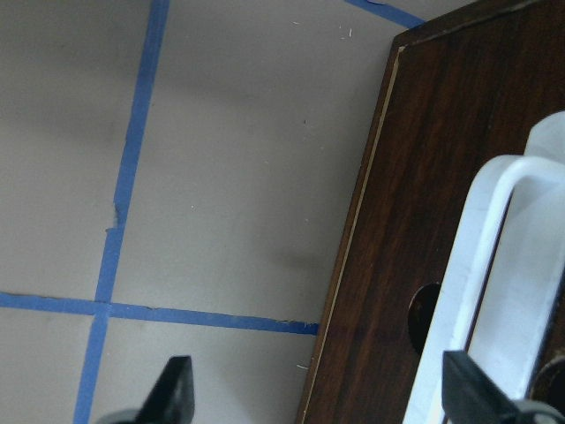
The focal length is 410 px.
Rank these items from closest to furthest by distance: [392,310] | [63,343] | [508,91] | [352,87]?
[508,91]
[392,310]
[63,343]
[352,87]

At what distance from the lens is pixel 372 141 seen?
304 mm

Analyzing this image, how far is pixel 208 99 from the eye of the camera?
268mm

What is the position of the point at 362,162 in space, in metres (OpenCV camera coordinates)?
(0.057, -0.036, 0.310)

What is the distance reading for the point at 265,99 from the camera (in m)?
0.28

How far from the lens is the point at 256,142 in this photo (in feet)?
0.93

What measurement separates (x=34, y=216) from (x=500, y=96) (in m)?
0.27

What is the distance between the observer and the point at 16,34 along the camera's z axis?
0.23 meters

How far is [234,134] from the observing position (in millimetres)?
277

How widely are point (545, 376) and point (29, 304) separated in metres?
0.28

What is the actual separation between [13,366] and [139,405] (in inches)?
3.38

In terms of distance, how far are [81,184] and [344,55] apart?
0.20 m

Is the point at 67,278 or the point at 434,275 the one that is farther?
the point at 67,278

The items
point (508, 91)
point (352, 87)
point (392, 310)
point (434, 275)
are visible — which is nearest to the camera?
point (508, 91)

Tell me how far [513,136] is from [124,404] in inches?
11.53

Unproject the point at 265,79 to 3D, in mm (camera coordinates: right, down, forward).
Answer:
(-15, -89, 278)

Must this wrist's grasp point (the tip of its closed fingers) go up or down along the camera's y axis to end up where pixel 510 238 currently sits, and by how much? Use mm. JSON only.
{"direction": "up", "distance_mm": 48}

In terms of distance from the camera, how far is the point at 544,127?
16.4 centimetres

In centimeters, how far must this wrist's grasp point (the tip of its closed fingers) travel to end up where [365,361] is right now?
11.4

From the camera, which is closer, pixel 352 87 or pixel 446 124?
pixel 446 124

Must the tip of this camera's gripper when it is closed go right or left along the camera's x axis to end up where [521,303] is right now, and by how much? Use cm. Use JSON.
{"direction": "right", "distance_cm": 7.9}

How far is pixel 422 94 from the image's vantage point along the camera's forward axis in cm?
25.8

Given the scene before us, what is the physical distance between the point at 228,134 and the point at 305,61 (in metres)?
0.07

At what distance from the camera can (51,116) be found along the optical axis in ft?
0.79

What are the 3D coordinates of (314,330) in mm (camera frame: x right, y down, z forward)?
(22, 96, 323)

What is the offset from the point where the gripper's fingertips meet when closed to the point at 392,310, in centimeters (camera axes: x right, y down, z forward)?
(5.2, 0.1, 8.5)

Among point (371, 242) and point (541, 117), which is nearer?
point (541, 117)
